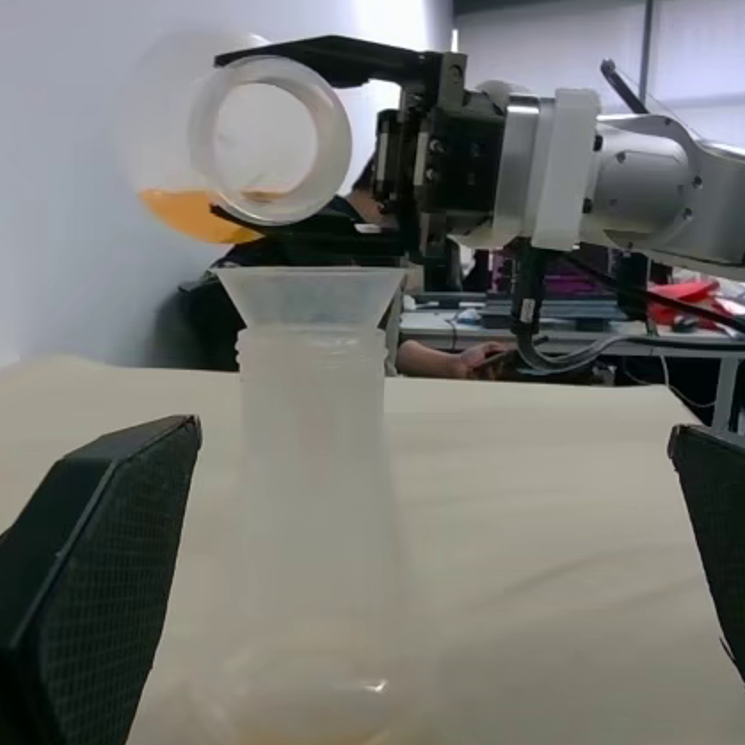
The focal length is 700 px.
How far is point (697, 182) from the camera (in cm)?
29.4
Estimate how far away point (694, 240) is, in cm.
30.0
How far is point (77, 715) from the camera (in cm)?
6.4
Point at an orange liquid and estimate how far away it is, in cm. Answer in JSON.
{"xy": [217, 230], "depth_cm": 25.4}
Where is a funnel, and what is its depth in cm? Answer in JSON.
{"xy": [328, 299], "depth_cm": 19.1}
